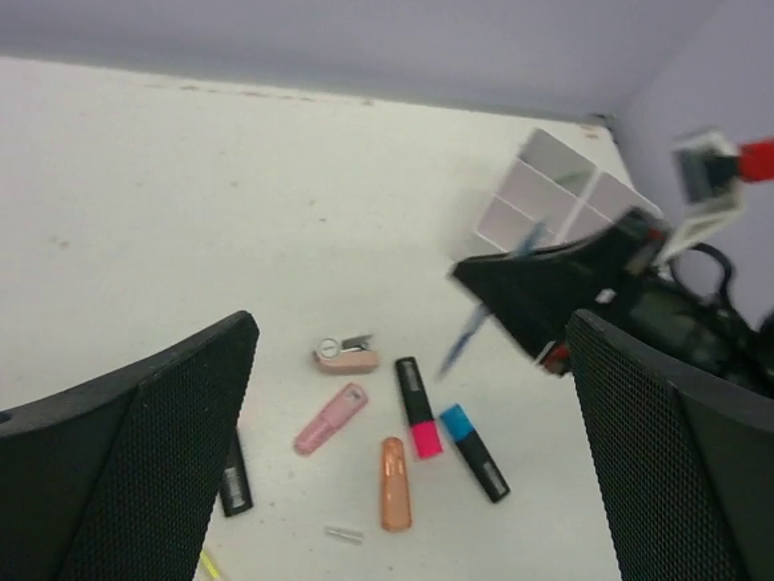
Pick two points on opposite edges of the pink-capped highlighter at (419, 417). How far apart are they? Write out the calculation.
Real size ≈ 10.5 cm
Edge pixels: (401, 358), (431, 456)
Apparent size = √((431 − 401)² + (456 − 358)²) = 102 px
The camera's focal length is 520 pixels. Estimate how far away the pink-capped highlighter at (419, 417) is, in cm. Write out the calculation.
Distance from the camera = focal length × real size / apparent size = 520 × 10.5 / 102 = 53.5 cm
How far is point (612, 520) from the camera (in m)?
0.12
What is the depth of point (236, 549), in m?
0.44
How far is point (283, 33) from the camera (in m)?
0.66
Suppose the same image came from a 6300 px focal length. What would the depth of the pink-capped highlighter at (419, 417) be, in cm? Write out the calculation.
Distance from the camera = focal length × real size / apparent size = 6300 × 10.5 / 102 = 648.5 cm
